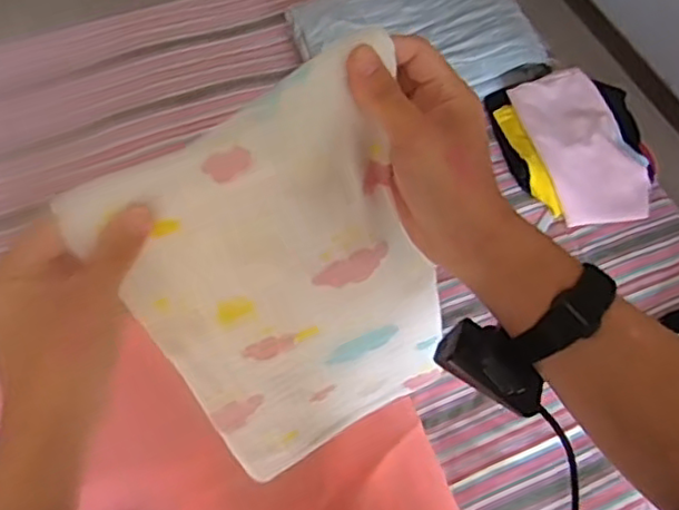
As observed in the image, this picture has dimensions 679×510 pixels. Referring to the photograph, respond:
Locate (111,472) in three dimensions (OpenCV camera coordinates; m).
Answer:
(-0.279, 0.267, 0.861)

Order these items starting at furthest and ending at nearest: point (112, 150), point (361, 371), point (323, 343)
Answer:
1. point (112, 150)
2. point (361, 371)
3. point (323, 343)

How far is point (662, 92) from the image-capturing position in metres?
2.00

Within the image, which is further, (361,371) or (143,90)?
(143,90)

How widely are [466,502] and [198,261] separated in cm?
74.3

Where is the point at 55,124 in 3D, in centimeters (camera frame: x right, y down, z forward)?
(-59.1, -27.2, 145.9)

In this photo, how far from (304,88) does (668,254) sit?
40.55 inches

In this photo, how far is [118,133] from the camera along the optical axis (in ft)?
4.66

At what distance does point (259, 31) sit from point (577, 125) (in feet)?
2.24

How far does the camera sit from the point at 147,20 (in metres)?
1.62

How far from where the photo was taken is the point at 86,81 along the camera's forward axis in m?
1.51

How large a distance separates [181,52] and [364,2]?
41.0 centimetres

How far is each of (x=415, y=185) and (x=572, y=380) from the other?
0.14m

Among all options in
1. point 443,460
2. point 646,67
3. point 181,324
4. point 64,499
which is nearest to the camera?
point 64,499

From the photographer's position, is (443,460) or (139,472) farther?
(443,460)

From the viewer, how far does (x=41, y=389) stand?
359 millimetres

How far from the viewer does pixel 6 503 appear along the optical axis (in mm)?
353

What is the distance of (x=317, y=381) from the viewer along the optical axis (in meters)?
0.58

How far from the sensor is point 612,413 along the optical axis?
0.39m

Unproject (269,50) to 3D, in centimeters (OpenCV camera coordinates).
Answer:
(-14.7, -43.2, 148.4)

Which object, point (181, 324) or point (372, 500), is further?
point (372, 500)

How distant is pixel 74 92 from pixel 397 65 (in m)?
1.27

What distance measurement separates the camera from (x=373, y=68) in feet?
1.28
